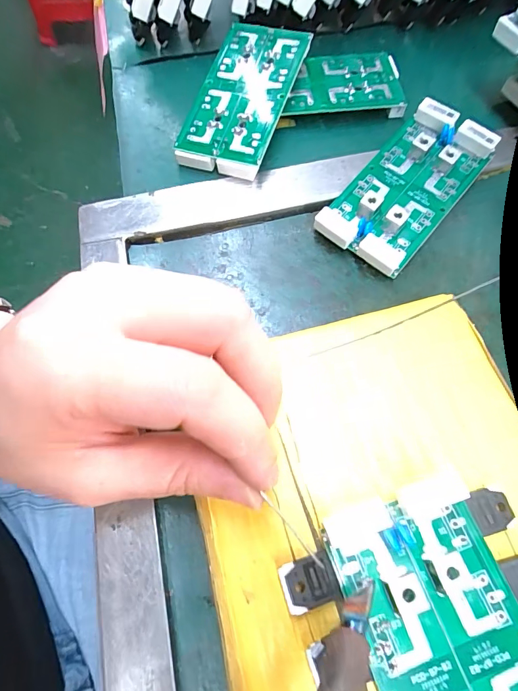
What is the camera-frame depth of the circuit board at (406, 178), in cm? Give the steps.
Edges: (457, 111), (343, 250)
Real span across the line of sight ≈ 9.9 cm
Span in pixels = sqrt((457 - 343)^2 + (250 - 111)^2) = 180 px
Focal length ≈ 400 px
Distance from the camera = focal length * real span / span in pixels = 400 * 9.9 / 180 = 22.0 cm
